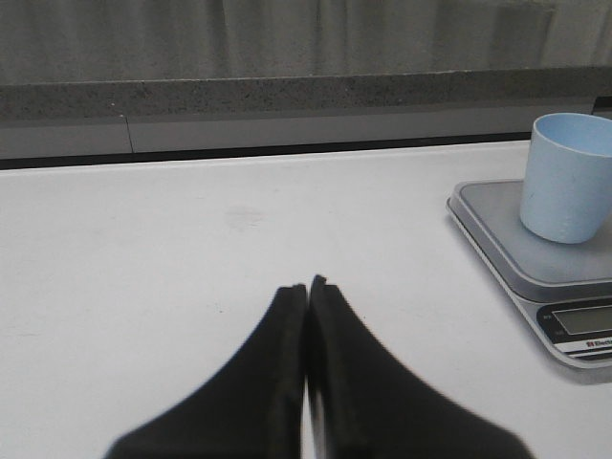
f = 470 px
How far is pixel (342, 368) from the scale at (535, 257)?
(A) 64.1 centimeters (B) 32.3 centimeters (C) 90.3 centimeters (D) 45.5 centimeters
(B)

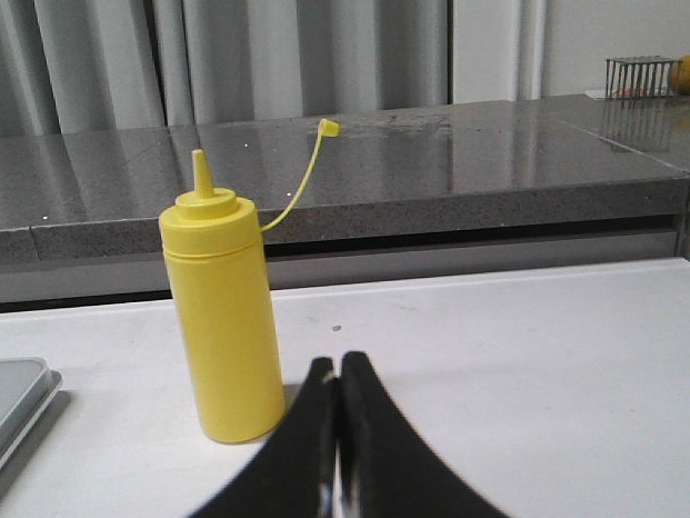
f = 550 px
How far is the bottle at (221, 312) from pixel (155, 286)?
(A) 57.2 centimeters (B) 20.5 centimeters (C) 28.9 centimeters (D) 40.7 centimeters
(C)

